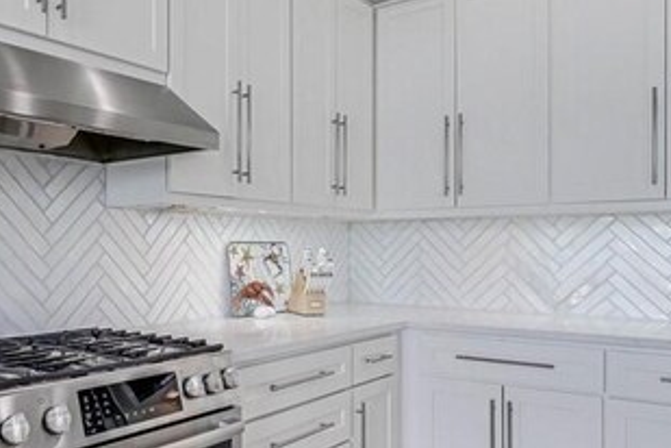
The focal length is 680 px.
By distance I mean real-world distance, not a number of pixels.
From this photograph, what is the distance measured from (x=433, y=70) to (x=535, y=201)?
79 centimetres

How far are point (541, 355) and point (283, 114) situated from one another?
4.55 ft

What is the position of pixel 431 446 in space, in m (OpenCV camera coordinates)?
(0.40, 0.96, 2.98)

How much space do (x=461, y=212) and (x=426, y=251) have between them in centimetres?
45

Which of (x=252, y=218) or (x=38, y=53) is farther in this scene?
(x=252, y=218)

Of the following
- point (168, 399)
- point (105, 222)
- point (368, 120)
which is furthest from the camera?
point (368, 120)

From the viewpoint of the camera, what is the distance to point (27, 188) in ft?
6.93

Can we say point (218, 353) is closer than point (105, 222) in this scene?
Yes

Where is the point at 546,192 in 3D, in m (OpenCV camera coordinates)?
(0.88, -0.13, 3.08)

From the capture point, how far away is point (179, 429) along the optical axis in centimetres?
170

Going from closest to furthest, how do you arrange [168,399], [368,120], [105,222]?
[168,399] < [105,222] < [368,120]

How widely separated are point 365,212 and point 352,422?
1107mm

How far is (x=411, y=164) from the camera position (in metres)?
3.40

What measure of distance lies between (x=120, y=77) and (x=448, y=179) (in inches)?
68.8

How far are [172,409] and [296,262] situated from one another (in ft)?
5.76

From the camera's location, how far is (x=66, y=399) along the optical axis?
142cm

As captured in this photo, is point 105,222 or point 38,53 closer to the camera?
point 38,53

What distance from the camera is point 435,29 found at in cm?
337

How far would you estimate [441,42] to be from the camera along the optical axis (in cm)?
335

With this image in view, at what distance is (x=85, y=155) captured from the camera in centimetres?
227

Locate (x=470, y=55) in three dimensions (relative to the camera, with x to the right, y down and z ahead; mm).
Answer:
(596, -764, 3287)

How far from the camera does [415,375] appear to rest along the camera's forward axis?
301 cm

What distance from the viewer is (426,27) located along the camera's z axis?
340 centimetres
